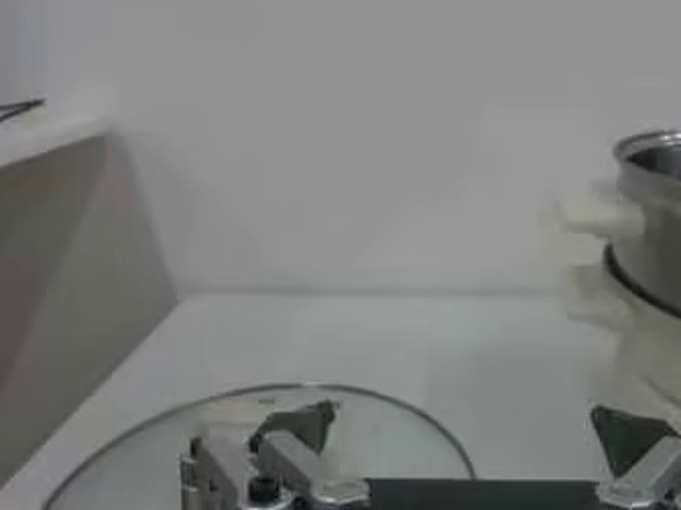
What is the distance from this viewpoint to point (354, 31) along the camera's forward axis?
27.68 inches

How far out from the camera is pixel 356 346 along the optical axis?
2.160 ft

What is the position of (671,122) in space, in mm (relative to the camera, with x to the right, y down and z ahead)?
(350, -140, 663)

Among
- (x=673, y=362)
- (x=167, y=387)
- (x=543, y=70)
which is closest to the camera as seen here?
(x=673, y=362)

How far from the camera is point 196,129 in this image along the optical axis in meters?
0.775

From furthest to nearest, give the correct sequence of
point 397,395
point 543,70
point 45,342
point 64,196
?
1. point 45,342
2. point 64,196
3. point 543,70
4. point 397,395

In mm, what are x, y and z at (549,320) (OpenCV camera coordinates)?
(216, 67, 667)

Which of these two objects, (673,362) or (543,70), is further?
(543,70)

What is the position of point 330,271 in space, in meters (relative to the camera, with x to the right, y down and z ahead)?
(-0.009, 0.019, 0.794)

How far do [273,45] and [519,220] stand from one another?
326 mm

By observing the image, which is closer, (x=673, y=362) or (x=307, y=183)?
(x=673, y=362)

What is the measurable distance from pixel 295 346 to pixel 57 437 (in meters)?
0.214

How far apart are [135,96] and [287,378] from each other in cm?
37.4

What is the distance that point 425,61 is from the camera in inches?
27.47

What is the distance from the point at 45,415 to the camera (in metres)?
0.952

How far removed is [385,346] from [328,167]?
22.1cm

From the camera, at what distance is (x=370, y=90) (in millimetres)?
720

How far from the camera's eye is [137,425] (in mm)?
571

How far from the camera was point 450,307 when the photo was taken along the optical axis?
2.338 ft

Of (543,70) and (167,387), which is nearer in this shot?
(167,387)

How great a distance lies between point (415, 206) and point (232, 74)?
244 millimetres

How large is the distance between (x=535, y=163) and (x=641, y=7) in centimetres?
19.0

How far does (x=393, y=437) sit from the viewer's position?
51.9cm
